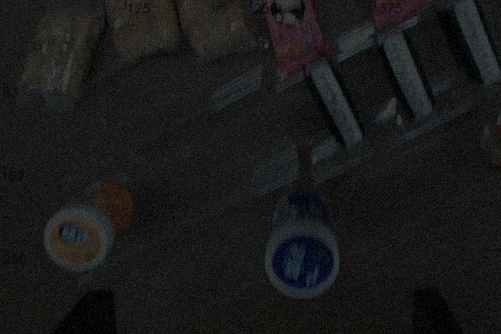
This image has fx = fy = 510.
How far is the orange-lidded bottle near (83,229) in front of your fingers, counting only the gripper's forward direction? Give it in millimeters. 267 mm
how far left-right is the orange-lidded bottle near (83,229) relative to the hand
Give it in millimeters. left by 177 mm
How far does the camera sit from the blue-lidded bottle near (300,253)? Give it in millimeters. 370 mm
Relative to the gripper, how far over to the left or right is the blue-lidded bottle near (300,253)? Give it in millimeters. right by 9 mm
